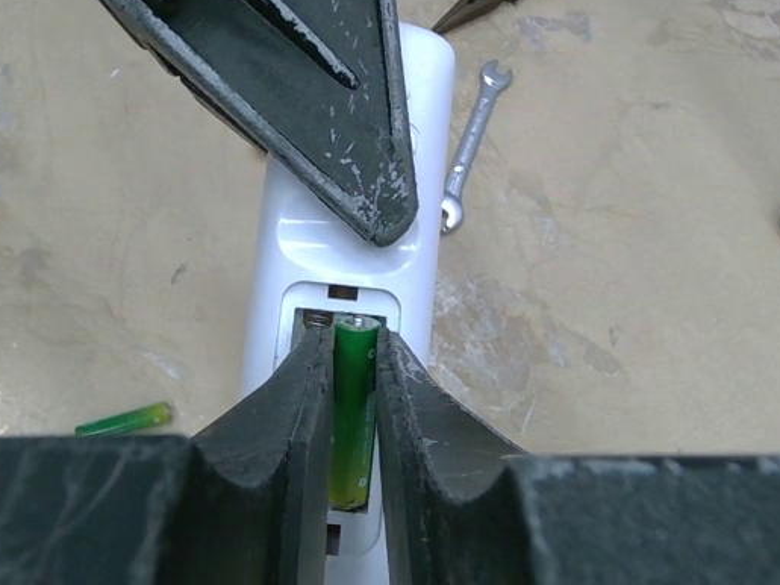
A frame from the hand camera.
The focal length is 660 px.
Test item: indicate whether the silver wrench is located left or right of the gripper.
right
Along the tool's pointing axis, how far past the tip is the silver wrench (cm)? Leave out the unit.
28.6
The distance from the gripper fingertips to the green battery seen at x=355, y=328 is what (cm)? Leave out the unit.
0.6
